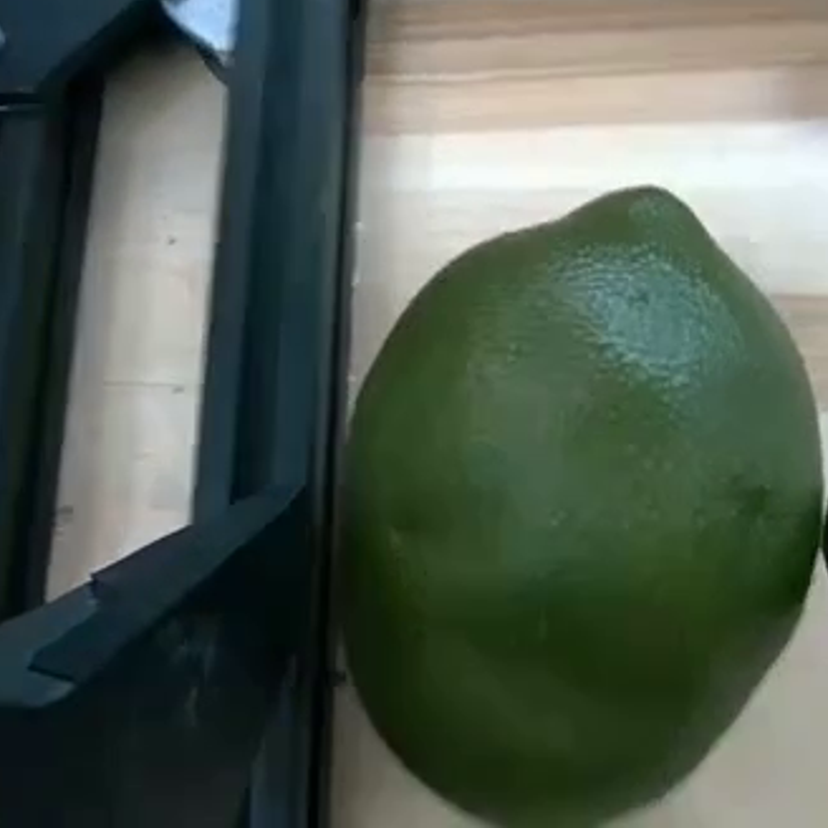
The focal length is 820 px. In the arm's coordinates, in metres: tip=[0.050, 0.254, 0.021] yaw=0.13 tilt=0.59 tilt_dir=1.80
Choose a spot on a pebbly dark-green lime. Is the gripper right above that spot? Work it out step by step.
Pebbly dark-green lime: at (584, 478)
Going straight down, the gripper lands at: (588, 522)
Error right in the picture ≈ 0.000 m
Error up in the picture ≈ 0.004 m
Picture right, in the arm's axes = (cos(yaw), sin(yaw)) = (cos(0.13), sin(0.13)) = (0.992, 0.130)
Picture up, in the arm's axes = (-sin(yaw), cos(yaw)) = (-0.130, 0.992)
Move = error right * picture right + error up * picture up = 0.000 * (0.992, 0.130) + 0.004 * (-0.130, 0.992) = (-0.001, 0.004) m
Target = tip + move = (0.050, 0.254) + (-0.001, 0.004) = (0.049, 0.258) m
Distance to move = sqrt((-0.001)^2 + 0.004^2) = 0.004 m
Lined up (within 0.02 m)? 0.004 < 0.02, so yes
